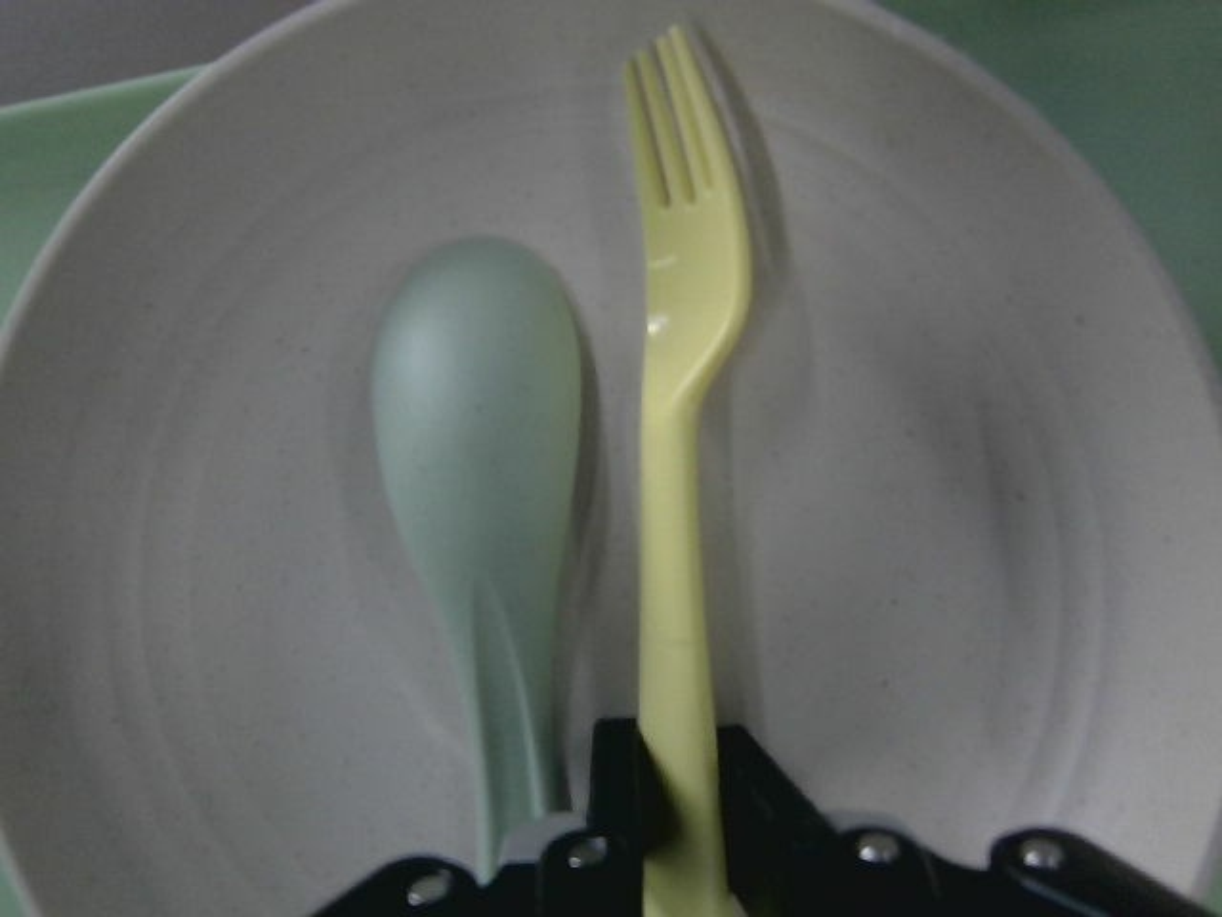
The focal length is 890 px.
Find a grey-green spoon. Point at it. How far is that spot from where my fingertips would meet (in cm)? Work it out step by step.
Where the fingertips would meet: at (680, 780), depth ≈ 16.0 cm
Grey-green spoon: at (480, 440), depth ≈ 14.8 cm
Ahead = object depth - fingertip depth = 14.8 - 16.0 = -1.2 cm
Right of the fingertips ≈ -3.4 cm
Down from the fingertips ≈ -6.1 cm
Distance = √(ahead² + right² + down²) = √((-1.2)² + (-3.4)² + (-6.1)²) = 7.1 cm
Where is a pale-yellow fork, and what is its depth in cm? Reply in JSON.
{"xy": [678, 384], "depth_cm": 15.0}
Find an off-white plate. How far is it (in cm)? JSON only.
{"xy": [957, 480], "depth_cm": 15.2}
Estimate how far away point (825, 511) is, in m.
0.155
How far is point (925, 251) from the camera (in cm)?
15.0
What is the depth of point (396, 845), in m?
0.161
